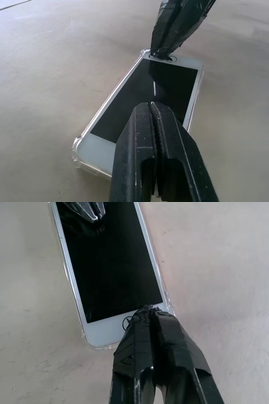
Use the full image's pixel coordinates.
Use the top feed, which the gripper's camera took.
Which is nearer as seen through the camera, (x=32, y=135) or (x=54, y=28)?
(x=32, y=135)

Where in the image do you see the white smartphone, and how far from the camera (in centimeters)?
[138,96], 12.4 centimeters

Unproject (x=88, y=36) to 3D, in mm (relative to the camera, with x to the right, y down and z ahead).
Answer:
(-52, -74, 186)

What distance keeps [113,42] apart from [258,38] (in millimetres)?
192

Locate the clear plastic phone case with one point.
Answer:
(77,145)

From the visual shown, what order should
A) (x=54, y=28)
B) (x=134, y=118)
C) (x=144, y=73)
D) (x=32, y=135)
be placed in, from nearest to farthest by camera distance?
(x=134, y=118) → (x=32, y=135) → (x=144, y=73) → (x=54, y=28)

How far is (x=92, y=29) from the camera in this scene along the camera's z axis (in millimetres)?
195

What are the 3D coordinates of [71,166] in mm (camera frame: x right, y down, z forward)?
(-36, 37, 95)

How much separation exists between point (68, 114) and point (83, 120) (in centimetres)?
1.2

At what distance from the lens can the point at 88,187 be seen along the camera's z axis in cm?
8.9

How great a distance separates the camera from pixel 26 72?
5.58 inches

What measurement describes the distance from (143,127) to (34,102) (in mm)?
96

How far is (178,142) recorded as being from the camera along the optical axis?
0.061 metres

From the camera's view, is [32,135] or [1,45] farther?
[1,45]

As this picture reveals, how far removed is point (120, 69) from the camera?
15.3cm

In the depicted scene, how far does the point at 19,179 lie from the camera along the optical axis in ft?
0.291

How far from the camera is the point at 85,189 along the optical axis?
0.288ft

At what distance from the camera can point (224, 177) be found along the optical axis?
3.89 inches

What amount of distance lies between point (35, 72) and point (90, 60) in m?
0.049
